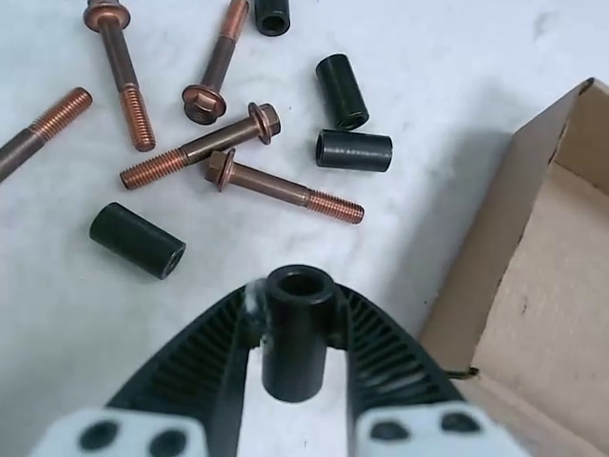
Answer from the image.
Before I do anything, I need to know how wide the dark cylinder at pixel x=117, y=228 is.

1.7 centimetres.

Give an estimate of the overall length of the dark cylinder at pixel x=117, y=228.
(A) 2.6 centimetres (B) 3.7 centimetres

B

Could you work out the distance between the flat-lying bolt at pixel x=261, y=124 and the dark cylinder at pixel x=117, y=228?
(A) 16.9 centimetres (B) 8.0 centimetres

B

